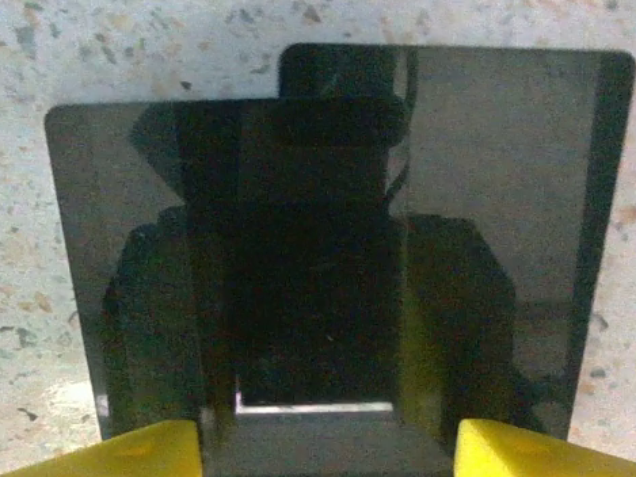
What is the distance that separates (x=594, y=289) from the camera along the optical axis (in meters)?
0.090

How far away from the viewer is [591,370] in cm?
9.5

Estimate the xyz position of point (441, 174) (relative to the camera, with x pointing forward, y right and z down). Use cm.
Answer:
(8.1, 1.9, -1.0)

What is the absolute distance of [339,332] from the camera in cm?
8.8

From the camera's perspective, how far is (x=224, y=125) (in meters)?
0.078

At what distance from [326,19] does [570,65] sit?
1.44 inches

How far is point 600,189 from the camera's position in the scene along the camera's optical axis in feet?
0.276

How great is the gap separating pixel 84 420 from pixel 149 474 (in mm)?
30

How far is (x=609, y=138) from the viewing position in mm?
82

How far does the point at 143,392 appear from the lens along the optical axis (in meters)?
0.091

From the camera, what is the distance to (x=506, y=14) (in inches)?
3.05

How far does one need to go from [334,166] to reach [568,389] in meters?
0.059

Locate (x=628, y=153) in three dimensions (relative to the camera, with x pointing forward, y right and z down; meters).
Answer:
(0.084, 0.050, -0.014)

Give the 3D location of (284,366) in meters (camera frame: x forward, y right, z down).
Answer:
(0.090, -0.006, 0.022)

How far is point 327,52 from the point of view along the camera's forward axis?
0.252ft

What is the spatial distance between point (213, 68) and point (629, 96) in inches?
2.48

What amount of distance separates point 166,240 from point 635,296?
8.0 centimetres

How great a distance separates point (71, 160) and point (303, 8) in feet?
0.135
